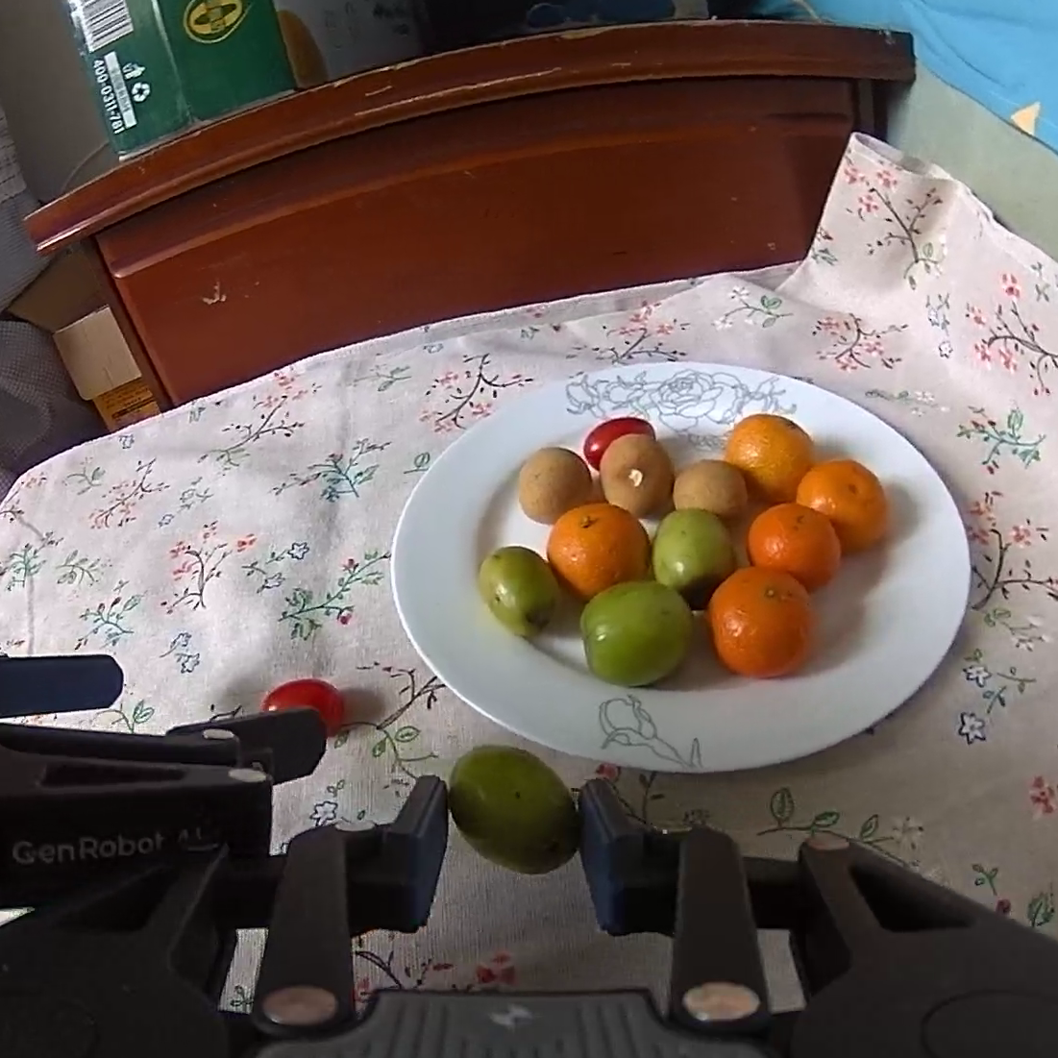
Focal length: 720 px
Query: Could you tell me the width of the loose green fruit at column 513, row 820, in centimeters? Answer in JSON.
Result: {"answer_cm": 3.0}
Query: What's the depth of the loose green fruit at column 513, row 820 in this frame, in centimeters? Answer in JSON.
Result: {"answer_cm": 13.4}
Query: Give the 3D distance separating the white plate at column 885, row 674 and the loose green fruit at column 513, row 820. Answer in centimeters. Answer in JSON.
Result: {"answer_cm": 11.9}
